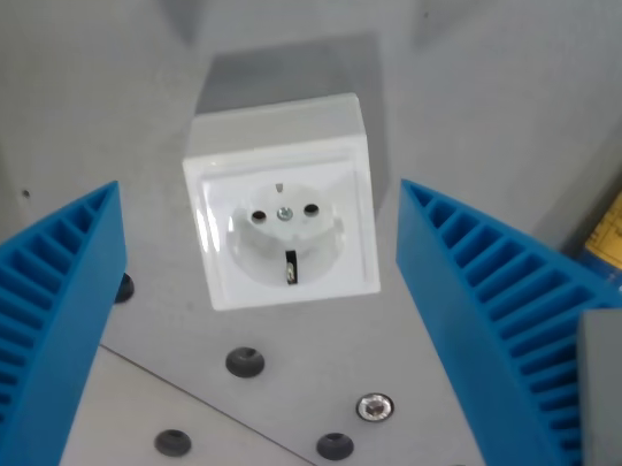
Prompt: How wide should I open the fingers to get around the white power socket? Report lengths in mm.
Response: approximately 60 millimetres

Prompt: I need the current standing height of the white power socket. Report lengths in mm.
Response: approximately 51 millimetres

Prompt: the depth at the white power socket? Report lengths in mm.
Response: approximately 245 millimetres

